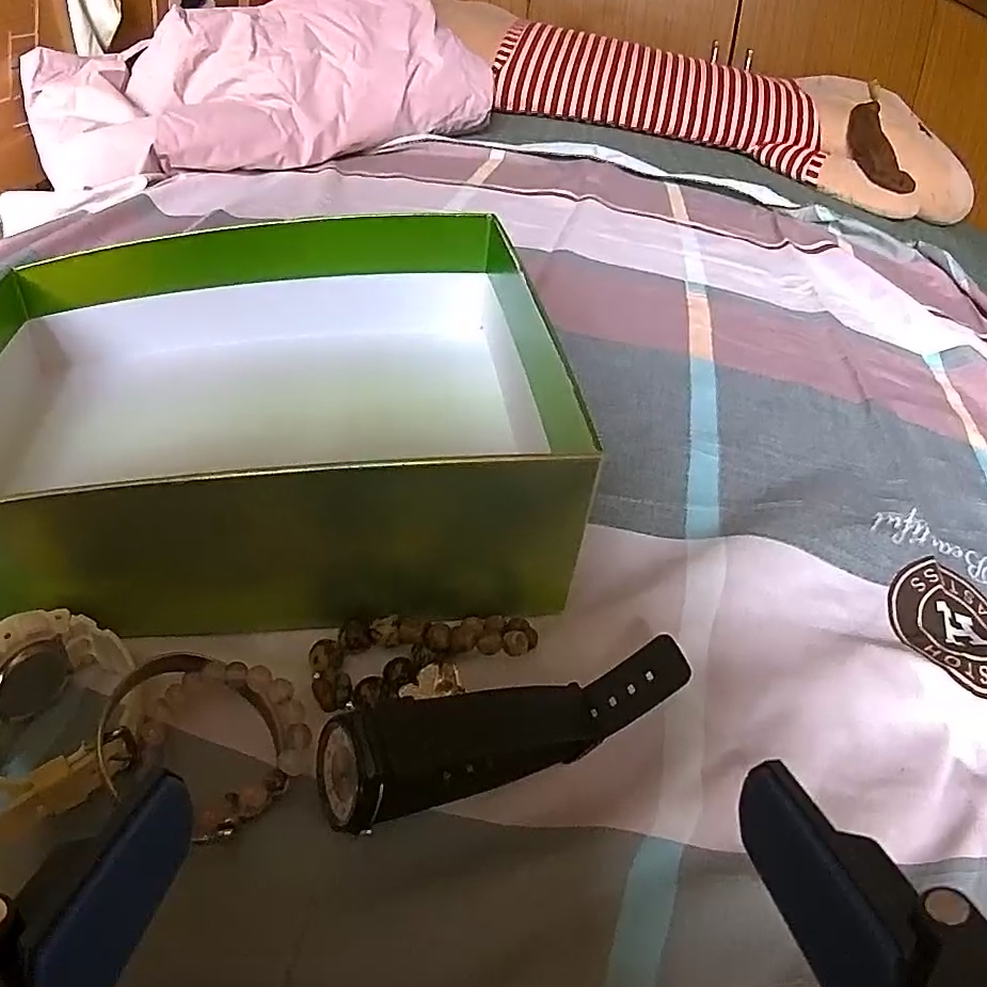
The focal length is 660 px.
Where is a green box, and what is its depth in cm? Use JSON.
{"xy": [243, 426], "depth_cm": 29.1}
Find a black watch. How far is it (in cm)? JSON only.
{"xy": [398, 758], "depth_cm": 16.1}
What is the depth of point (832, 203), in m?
0.700
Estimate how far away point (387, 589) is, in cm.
21.0
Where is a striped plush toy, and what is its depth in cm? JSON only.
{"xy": [842, 137], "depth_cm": 69.1}
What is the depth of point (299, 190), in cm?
52.2
